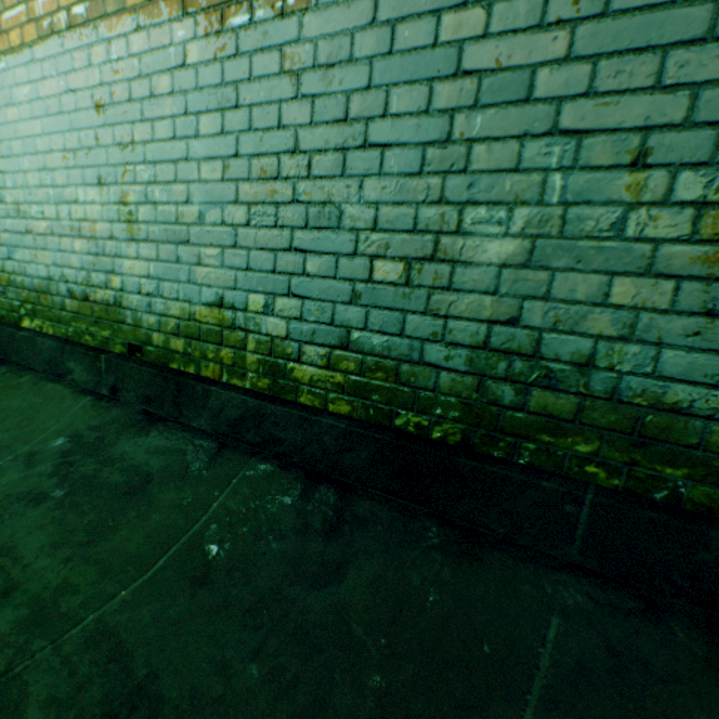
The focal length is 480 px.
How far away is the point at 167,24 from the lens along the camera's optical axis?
7.10ft

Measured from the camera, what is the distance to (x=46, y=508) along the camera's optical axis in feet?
6.29

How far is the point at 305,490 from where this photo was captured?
1.83 metres

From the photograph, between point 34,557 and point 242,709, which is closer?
point 242,709

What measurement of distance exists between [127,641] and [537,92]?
2051mm

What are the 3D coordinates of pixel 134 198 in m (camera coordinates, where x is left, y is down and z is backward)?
(1.18, -0.83, -2.46)

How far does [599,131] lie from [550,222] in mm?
251

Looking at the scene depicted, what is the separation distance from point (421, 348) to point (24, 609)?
1.64 m

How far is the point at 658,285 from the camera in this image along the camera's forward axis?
143cm

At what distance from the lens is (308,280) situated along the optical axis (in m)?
2.00

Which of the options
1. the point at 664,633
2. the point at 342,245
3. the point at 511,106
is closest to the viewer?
the point at 664,633

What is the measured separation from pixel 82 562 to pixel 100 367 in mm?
1342

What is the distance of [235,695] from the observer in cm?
120

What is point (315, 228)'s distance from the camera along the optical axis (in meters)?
1.95

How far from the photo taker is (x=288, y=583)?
1526 mm

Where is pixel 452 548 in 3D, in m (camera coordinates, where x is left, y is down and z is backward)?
(-0.30, 0.63, -1.56)

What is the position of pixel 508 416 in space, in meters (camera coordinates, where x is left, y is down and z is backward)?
(-0.50, 0.20, -1.67)

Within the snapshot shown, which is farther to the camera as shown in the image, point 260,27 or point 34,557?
point 260,27

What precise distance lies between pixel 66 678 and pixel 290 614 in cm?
66

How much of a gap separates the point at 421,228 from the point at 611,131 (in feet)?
1.91

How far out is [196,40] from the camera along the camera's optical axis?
6.89 ft

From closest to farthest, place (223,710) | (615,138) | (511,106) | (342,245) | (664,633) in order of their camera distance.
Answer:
1. (223,710)
2. (664,633)
3. (615,138)
4. (511,106)
5. (342,245)

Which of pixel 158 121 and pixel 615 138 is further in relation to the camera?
pixel 158 121
